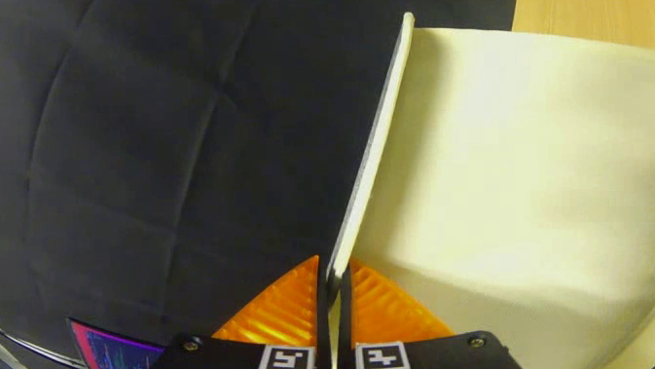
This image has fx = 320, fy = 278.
please estimate depth for the dark cloth wall located at column 124, row 92
Answer in centimetres.
~51.7 cm.
What's the length of the vector from the dark cloth wall located at column 124, row 92 to the spot at column 197, row 208? Answer in centimetres.
~31.5 cm.
the depth at the spot at column 89, row 62? Answer in centimetres.
~46.9 cm.
Checking: how far is the spot at column 197, row 208 from my camera right now? Answer in centimetres.
~63.8 cm.
Estimate depth: the spot at column 469, row 11. Answer in centimetres.
~72.0 cm.
Measure how much further back the spot at column 327, row 245 is relative to the spot at column 514, row 24. Answer in centimetres.
~39.5 cm.
